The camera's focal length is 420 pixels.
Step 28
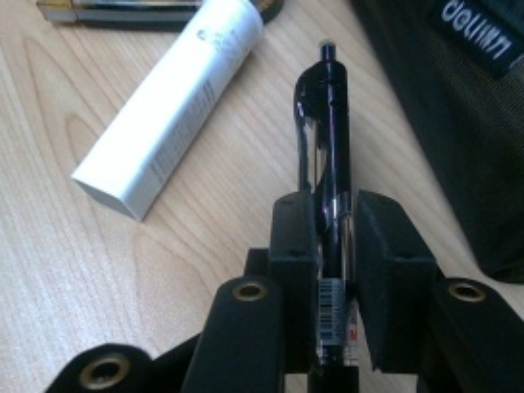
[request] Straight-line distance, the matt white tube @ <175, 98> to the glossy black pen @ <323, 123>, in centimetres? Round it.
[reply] 6 centimeters
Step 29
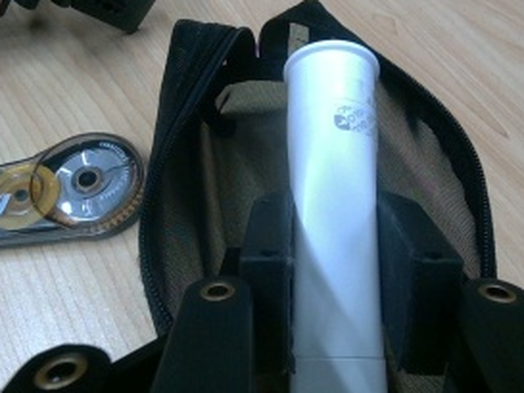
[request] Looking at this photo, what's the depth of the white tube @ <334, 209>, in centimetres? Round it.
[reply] 9 centimeters
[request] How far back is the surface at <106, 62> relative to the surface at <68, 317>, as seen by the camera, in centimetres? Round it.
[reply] 7 centimeters
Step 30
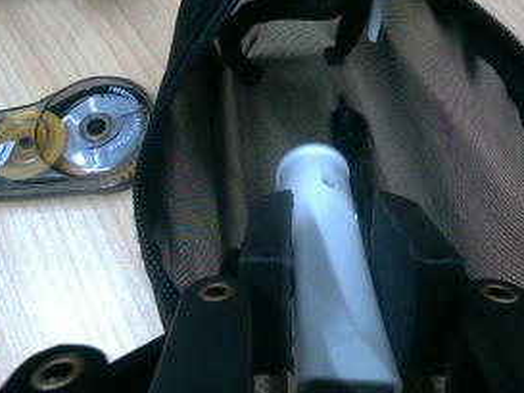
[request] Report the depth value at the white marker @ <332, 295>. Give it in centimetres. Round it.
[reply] 8 centimeters
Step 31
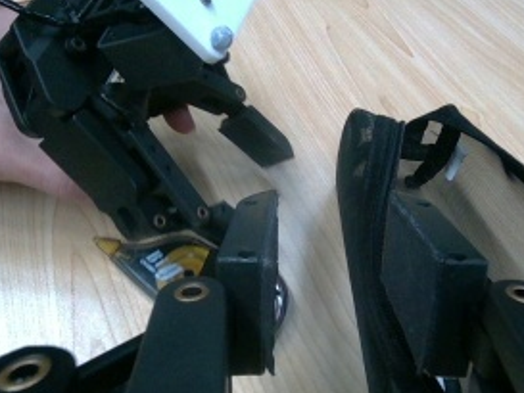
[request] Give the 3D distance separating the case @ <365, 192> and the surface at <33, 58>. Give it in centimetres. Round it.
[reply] 13 centimeters
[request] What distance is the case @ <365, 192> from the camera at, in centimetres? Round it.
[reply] 17 centimeters
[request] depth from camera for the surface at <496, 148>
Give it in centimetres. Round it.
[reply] 18 centimeters
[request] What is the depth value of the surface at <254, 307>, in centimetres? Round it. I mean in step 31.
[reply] 8 centimeters
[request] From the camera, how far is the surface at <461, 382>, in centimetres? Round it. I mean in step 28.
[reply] 6 centimeters
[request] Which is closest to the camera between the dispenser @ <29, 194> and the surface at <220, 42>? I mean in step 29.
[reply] The surface at <220, 42>
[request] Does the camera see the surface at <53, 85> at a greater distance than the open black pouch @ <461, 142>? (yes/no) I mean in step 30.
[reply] Yes
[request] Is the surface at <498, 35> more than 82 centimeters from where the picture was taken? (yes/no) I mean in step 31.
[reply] No
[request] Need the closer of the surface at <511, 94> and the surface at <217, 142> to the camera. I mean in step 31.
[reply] The surface at <217, 142>
